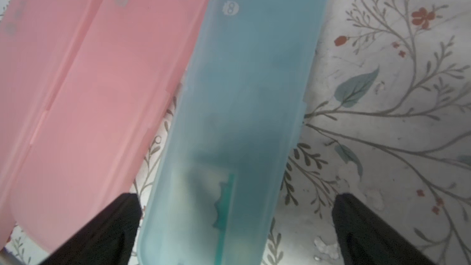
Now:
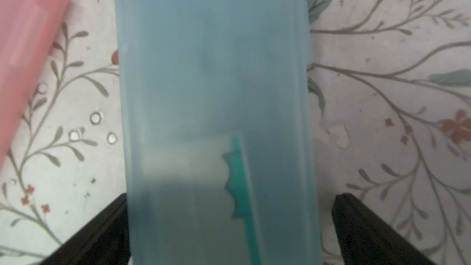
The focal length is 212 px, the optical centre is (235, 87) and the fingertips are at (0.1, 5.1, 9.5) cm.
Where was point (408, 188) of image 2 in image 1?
[441, 254]
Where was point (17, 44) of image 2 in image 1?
[152, 114]
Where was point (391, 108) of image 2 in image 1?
[422, 181]
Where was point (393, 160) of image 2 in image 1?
[426, 226]
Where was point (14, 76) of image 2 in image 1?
[147, 134]
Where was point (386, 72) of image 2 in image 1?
[416, 149]
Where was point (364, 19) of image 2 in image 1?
[396, 105]
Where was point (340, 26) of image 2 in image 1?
[375, 110]
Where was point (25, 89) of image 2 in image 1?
[148, 140]
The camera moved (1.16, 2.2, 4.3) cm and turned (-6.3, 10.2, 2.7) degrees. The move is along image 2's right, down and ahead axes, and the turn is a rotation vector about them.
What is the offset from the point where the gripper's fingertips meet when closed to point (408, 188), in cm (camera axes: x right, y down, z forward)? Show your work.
In image 1: (441, 254)
Lens distortion: small
With the camera's turn undone = (441, 254) rotated by (6.3, -10.2, -2.7) degrees = (373, 194)
Disparity in x = 373 - 408 = -35 px
Pixels from centre = 373 - 235 = 138 px
Depth = (focal length * move right - pixels from centre * move ahead) / disparity = (212 * 1.16 - 138 * 4.3) / (-35) = (245.92 - 593.4) / (-35) = -347.48 / (-35) = 9.9 cm
Right of the camera ≈ 8.1 cm
Down from the camera ≈ 4.4 cm
Offset = (right, down, depth) - fingertips = (8.1, 4.4, 9.9) - (0.1, 5.1, 9.5) = (8.0, -0.7, 0.4) cm
Would the fingertips close on that exact spot? no
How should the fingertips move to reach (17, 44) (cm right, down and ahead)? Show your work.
In image 1: (152, 114)
Lens distortion: small
With the camera's turn undone = (152, 114) rotated by (6.3, -10.2, -2.7) degrees = (107, 97)
Disparity in x = 107 - 17 = 90 px
Pixels from centre = 107 - 235 = -128 px
Depth = (focal length * move right - pixels from centre * move ahead) / disparity = (212 * 1.16 - (-128) * 4.3) / 90 = (245.92 - (-550.4)) / 90 = 796.32 / 90 = 8.8 cm
Right of the camera = (x - centre x) * depth / focal length = (17 - 235) * 8.8 / 212 = -9.0 cm
Down from the camera = (y - centre y) * depth / focal length = (44 - 87) * 8.8 / 212 = -1.8 cm
Offset = (right, down, depth) - fingertips = (-9.0, -1.8, 8.8) - (0.1, 5.1, 9.5) = (-9.1, -6.9, -0.7) cm
Would the fingertips close on that exact spot? no
